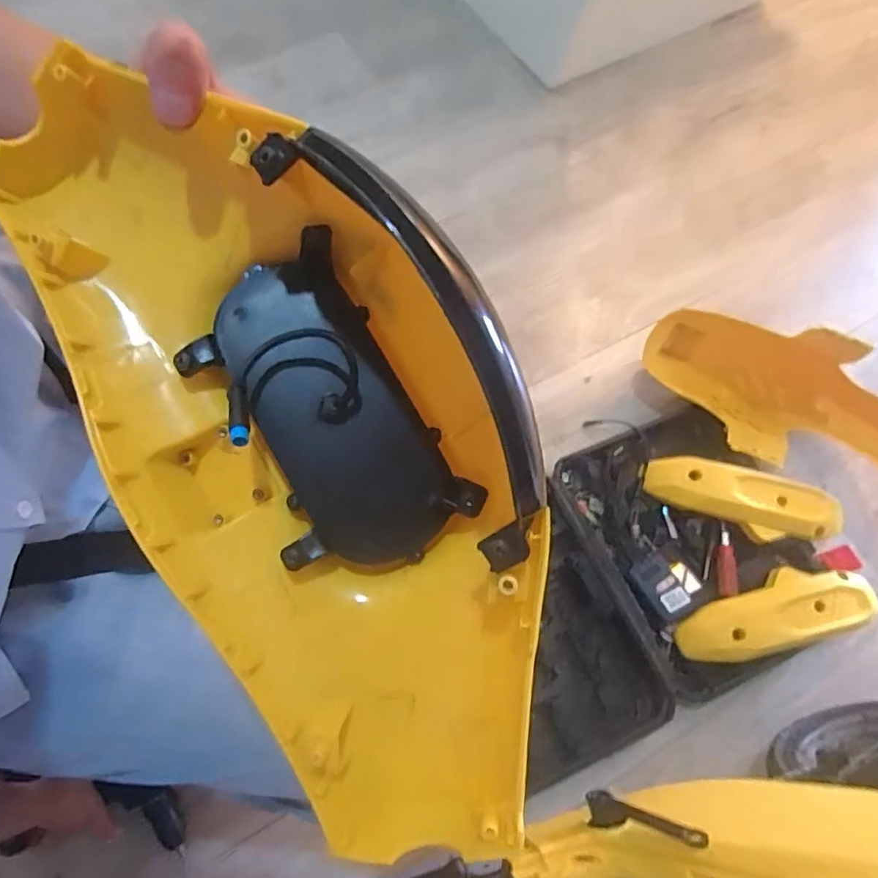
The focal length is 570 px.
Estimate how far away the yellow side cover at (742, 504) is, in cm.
92.1
